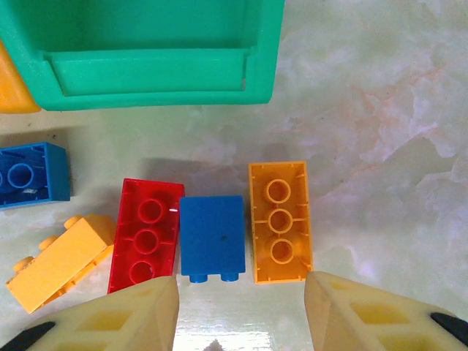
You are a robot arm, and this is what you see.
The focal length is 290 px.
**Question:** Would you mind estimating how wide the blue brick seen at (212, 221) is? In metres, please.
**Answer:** Around 0.032 m.

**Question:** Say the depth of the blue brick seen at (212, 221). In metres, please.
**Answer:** Around 0.142 m.

